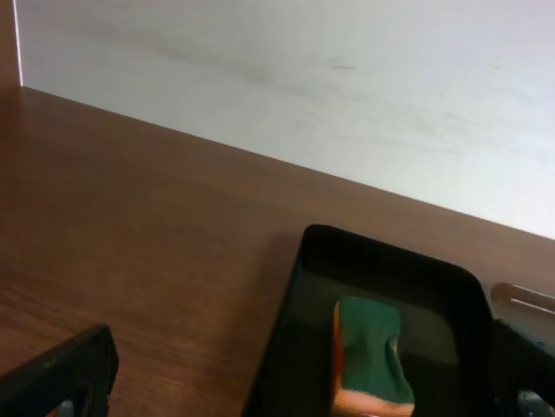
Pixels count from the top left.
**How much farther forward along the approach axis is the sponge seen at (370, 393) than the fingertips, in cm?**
Still 10.4 cm.

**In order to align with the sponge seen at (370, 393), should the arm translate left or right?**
Right.

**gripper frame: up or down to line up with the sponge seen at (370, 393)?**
Move the gripper down.

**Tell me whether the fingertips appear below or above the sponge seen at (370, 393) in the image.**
In the image, the fingertips are above the sponge seen at (370, 393).

